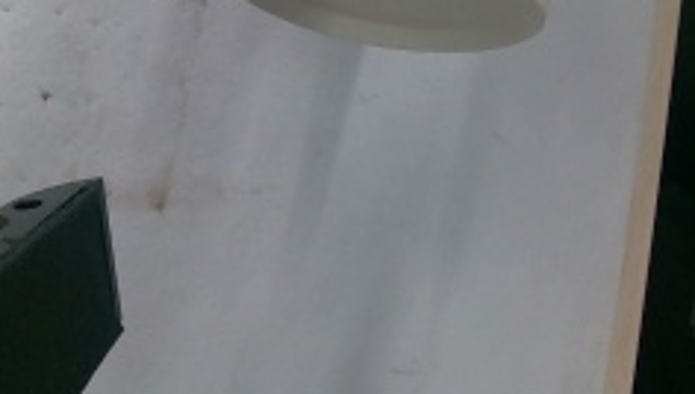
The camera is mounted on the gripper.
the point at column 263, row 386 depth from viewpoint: 18.2 cm
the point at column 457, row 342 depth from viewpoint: 18.9 cm
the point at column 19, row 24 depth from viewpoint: 18.5 cm
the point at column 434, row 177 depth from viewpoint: 19.3 cm
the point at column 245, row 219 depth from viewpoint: 18.6 cm
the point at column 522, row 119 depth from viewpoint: 19.8 cm
